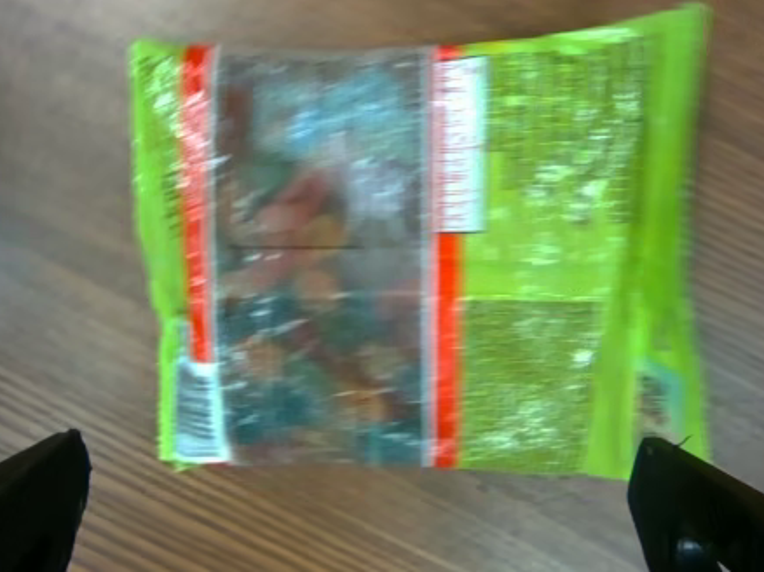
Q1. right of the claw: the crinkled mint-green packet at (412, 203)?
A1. Yes.

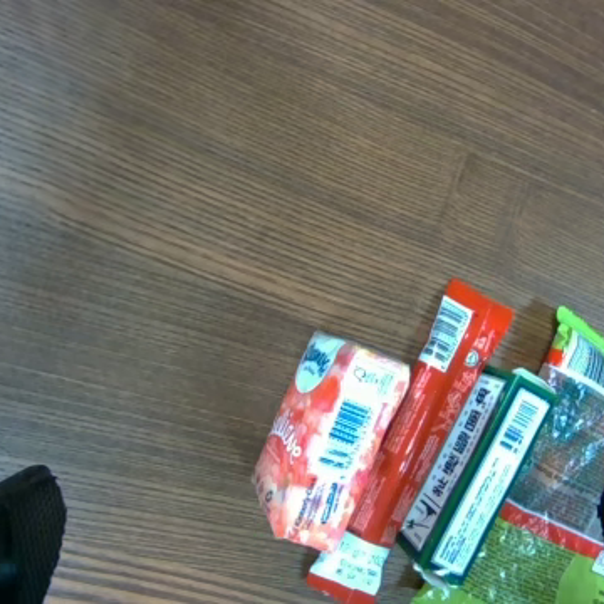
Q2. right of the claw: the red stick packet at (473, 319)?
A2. Yes.

